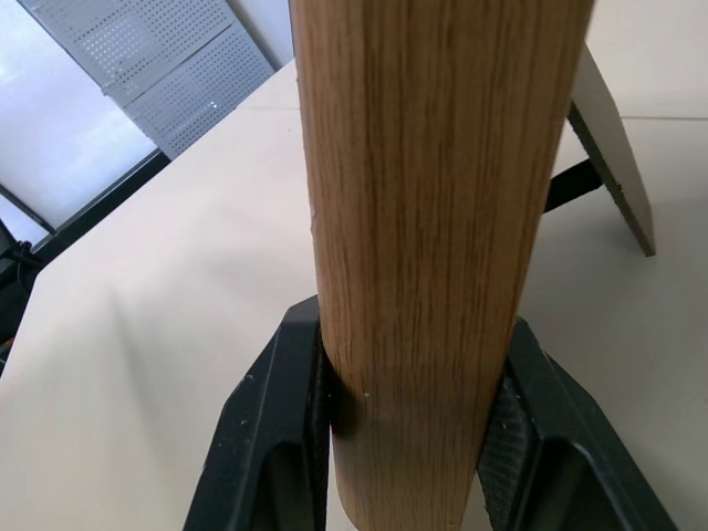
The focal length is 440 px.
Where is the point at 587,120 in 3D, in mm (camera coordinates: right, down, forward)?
(55, -34, 101)

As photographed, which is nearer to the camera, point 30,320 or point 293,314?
point 293,314

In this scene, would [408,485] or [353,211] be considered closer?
[353,211]

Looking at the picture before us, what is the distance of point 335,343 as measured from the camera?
65 mm

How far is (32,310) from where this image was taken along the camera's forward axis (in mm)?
450

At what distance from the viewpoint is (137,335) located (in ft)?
0.931

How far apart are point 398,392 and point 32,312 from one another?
0.504m

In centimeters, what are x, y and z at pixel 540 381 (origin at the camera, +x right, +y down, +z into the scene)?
(2.7, 1.7, 6.3)

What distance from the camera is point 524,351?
2.67 inches

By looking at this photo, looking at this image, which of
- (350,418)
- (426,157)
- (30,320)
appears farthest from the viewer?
(30,320)

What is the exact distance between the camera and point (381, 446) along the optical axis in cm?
7.3

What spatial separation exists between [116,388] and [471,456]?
0.778 ft

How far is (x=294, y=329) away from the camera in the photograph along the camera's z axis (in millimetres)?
71

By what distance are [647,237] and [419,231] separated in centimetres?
10.9

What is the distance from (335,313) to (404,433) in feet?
0.080

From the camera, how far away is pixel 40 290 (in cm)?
48.5

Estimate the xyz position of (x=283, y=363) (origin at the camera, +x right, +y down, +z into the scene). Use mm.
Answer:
(-10, 15, 65)

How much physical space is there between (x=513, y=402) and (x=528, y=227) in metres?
0.025

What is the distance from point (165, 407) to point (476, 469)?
0.178 m

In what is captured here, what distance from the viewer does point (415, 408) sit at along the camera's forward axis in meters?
0.067

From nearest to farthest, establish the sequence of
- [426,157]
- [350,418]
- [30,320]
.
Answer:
1. [426,157]
2. [350,418]
3. [30,320]

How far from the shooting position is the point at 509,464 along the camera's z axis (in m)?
0.063
